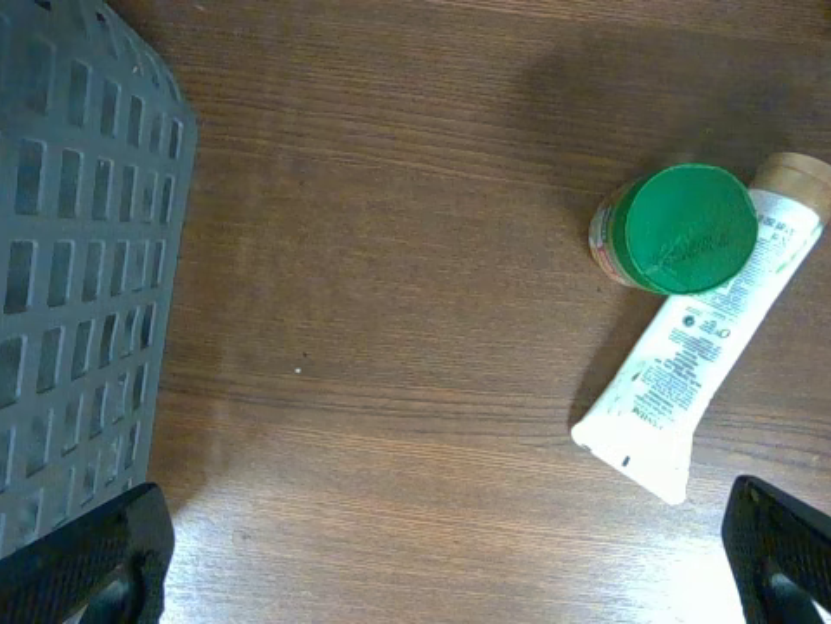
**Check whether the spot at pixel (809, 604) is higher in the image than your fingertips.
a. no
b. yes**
a. no

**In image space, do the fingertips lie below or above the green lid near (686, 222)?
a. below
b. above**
a. below

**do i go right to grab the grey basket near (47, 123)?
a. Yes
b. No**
b. No

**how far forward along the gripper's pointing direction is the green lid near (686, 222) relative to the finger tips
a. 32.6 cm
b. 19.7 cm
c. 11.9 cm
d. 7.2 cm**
b. 19.7 cm

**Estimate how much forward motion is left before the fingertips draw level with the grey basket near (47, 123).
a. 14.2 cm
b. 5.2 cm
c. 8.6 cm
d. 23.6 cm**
a. 14.2 cm

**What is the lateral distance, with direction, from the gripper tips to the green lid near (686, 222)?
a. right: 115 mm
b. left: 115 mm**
a. right: 115 mm

